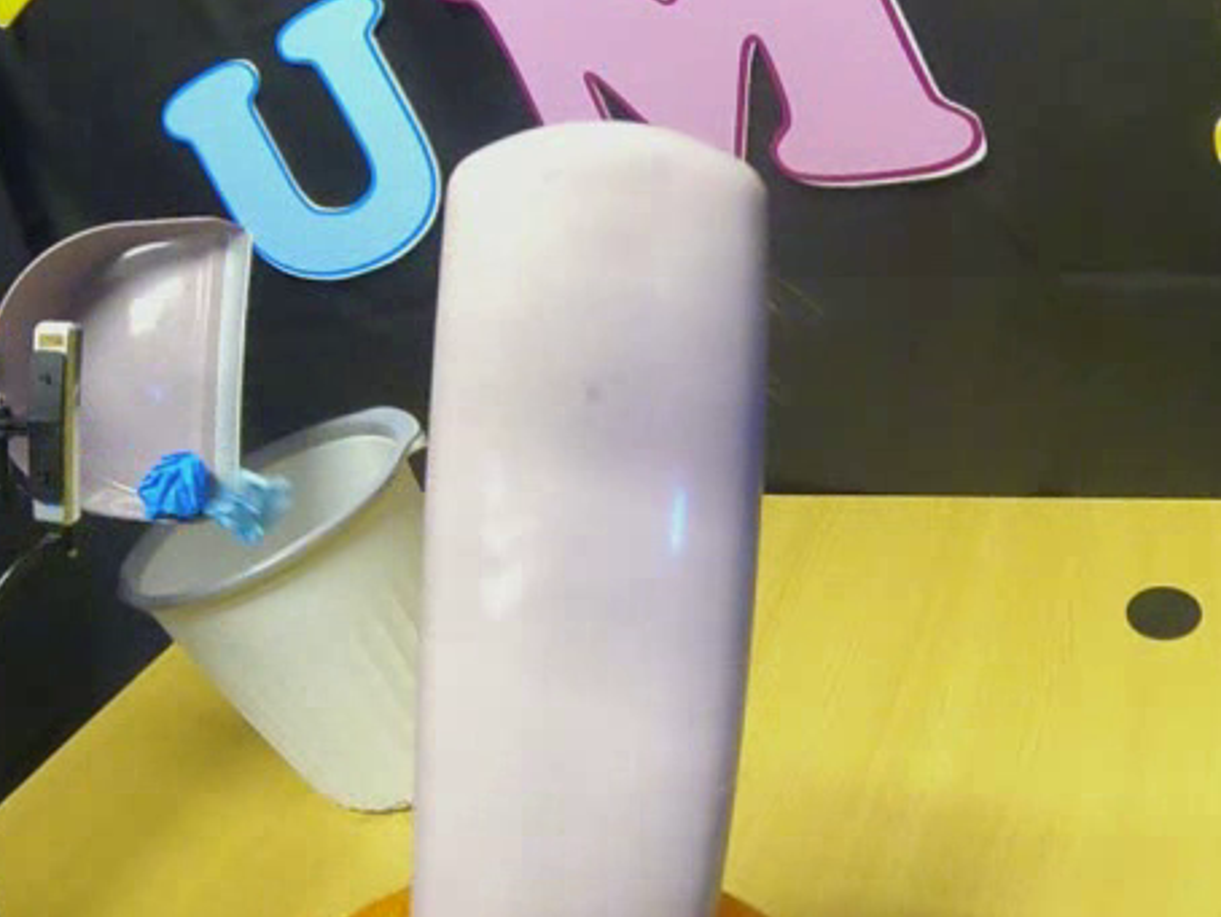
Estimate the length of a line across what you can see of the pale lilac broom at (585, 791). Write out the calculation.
True size ≈ 3.4 cm
Opposite edges: (417, 785), (731, 798)
Size in pixels = √((731 − 417)² + (798 − 785)²) = 314 px
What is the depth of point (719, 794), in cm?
8.8
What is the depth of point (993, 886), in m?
0.33
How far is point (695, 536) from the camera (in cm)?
8.4
